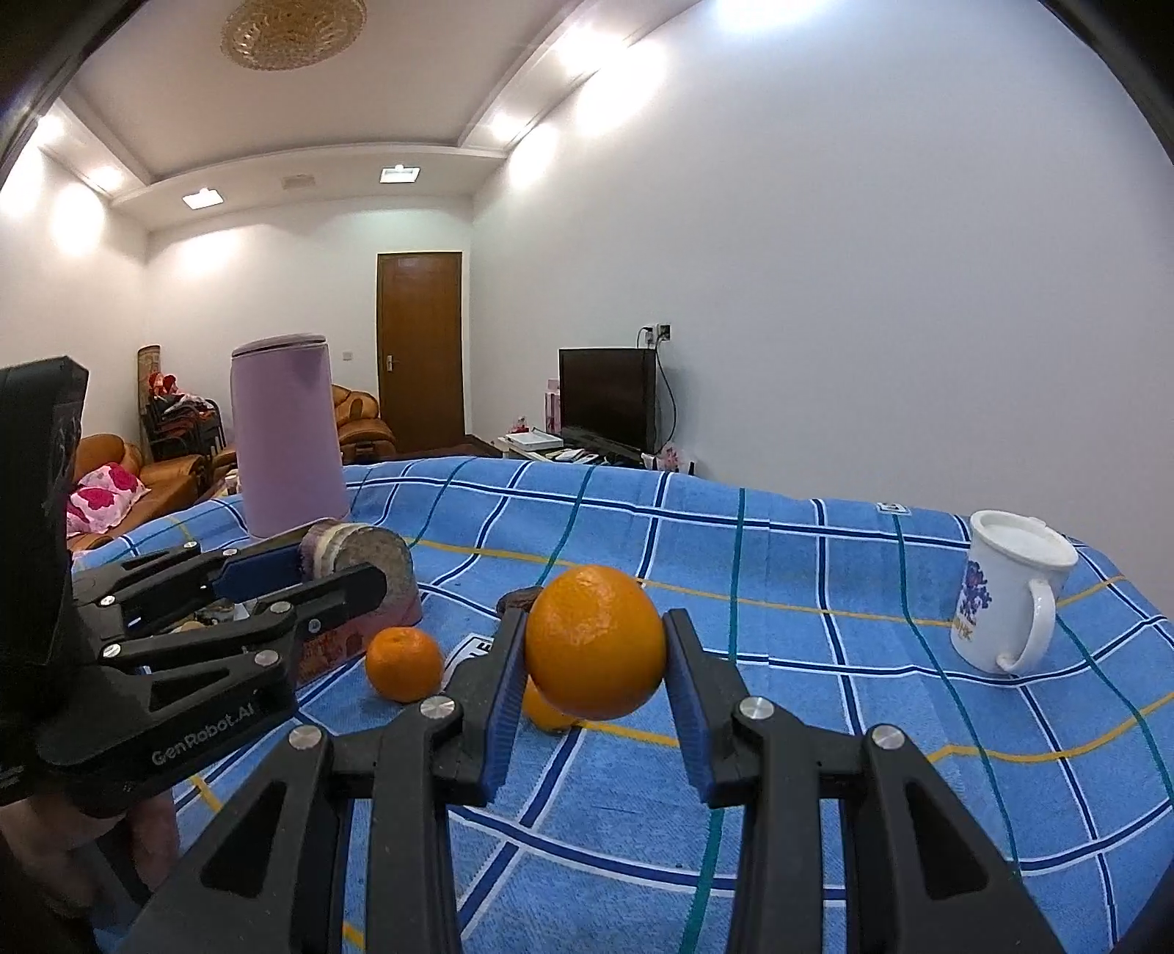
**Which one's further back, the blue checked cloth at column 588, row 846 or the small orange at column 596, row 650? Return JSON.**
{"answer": "blue checked cloth"}

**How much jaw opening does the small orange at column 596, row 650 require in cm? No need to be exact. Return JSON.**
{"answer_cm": 3}

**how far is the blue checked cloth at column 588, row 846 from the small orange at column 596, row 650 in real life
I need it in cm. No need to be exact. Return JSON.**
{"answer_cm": 12}

